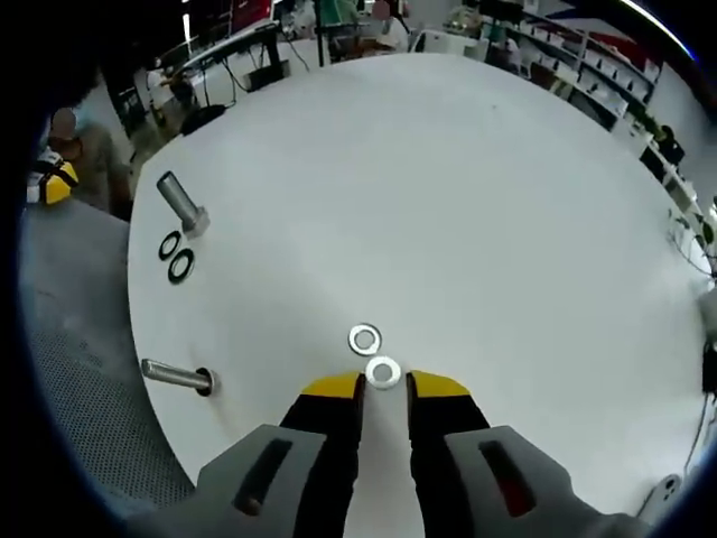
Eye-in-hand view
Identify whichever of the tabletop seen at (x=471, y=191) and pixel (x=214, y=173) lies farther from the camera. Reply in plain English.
For the tabletop seen at (x=471, y=191) versus pixel (x=214, y=173), the deeper object is pixel (x=214, y=173).
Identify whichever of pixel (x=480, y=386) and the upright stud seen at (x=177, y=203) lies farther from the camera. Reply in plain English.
For pixel (x=480, y=386) versus the upright stud seen at (x=177, y=203), the deeper object is the upright stud seen at (x=177, y=203).
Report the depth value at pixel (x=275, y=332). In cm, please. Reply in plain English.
From the lens, pixel (x=275, y=332) is about 13.9 centimeters away.
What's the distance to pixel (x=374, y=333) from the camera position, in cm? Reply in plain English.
In camera coordinates, pixel (x=374, y=333) has a depth of 13.9 centimeters.
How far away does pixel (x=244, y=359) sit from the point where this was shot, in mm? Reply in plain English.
The z-distance from the camera to pixel (x=244, y=359) is 129 millimeters.
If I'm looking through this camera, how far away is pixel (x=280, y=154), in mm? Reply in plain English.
Pixel (x=280, y=154) has a depth from the camera of 237 millimeters.
